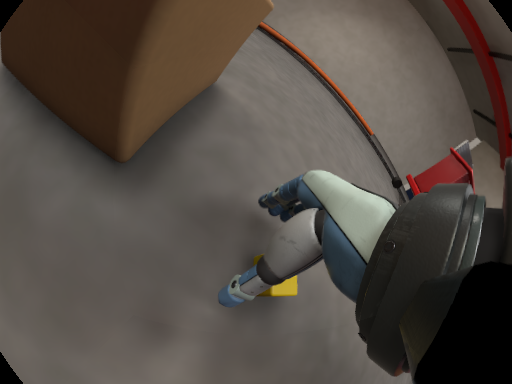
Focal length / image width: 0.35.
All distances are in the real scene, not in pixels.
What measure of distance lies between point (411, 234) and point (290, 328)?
0.635 ft

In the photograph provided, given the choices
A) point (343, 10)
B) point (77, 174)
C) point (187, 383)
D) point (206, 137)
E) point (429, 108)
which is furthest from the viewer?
point (429, 108)

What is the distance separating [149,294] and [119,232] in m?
0.053

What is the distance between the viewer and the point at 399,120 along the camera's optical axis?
486.8 centimetres

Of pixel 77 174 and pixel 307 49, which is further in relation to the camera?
pixel 307 49

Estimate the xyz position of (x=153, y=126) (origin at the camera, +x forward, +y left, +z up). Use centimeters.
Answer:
(14.6, 9.7, 6.2)

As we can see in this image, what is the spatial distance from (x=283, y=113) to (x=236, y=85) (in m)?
0.135

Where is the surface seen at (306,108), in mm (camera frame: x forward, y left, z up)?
(574, -177, 293)

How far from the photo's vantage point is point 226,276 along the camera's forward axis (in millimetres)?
152

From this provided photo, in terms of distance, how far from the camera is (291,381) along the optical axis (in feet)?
0.399

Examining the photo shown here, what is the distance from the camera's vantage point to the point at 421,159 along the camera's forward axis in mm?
5264

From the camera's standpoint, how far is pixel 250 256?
178 mm

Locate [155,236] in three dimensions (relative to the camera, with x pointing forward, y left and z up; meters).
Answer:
(0.130, 0.082, -0.036)

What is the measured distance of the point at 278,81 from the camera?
0.545 m

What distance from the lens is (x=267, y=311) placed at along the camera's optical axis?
157 millimetres

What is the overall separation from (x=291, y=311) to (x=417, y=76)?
7.669m

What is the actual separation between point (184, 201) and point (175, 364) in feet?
0.478

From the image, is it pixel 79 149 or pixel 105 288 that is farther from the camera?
pixel 79 149

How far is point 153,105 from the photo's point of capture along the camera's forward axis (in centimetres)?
11.4

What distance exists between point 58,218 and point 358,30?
7141 millimetres

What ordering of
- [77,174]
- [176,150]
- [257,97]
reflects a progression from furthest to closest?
[257,97] > [176,150] > [77,174]

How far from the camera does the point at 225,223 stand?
0.585 feet
